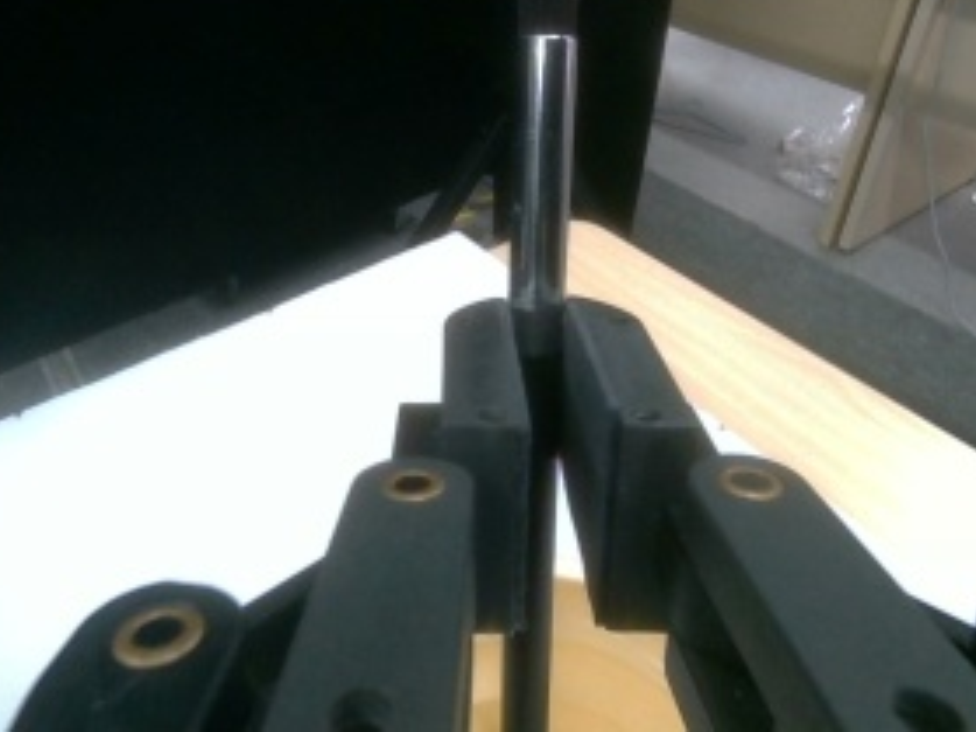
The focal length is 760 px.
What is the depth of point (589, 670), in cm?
17.0
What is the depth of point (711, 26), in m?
1.690
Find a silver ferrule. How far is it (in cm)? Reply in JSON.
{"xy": [550, 50], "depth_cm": 8.2}
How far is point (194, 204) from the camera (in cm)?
86.9
